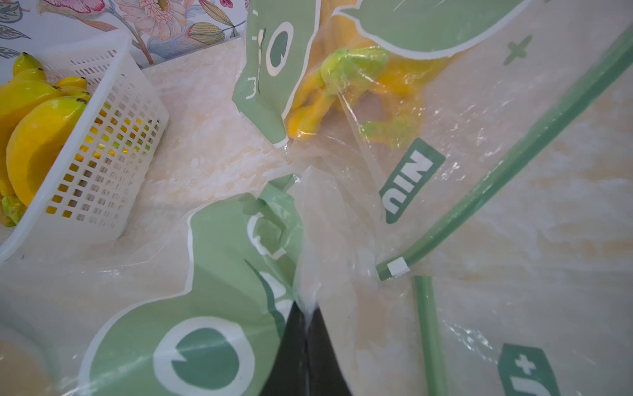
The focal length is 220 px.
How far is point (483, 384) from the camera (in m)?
0.150
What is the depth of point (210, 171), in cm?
28.8
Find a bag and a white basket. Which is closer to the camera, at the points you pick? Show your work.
Bag: pixel (335, 85), depth ≈ 16.0 cm
White basket: pixel (82, 202), depth ≈ 23.5 cm
Comparison: 16.0 < 23.5
Closer to the camera: bag
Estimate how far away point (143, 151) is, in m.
0.303
